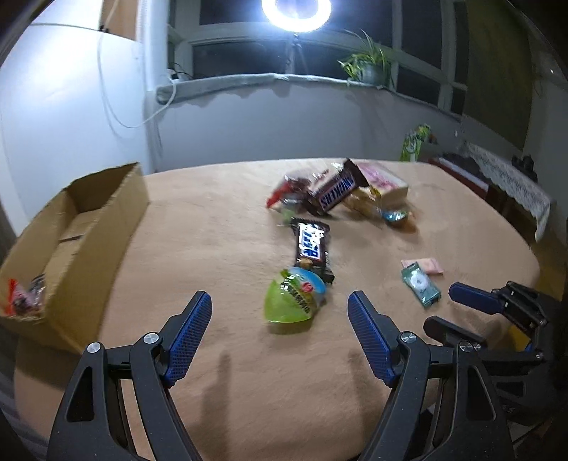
Is the camera closer to the surface at (348, 376) than to the surface at (171, 303)? Return a boolean.
true
Is the camera closer to the surface at (354, 133) than to the surface at (162, 104)? Return a boolean.
false
Is the camera closer to the surface at (263, 226) than to the surface at (169, 199)? Return a boolean.
true
What depth does the camera see the surface at (267, 88) at? Reply in plain English.
The depth is 64.6 centimeters.
I want to know how far the surface at (263, 226) is from the surface at (348, 376). Reply in plain English.
Roughly 17.5 centimeters.
How far off is the surface at (354, 133) from the surface at (171, 303)? Reply in plain English.
Estimated: 90.9 centimeters.
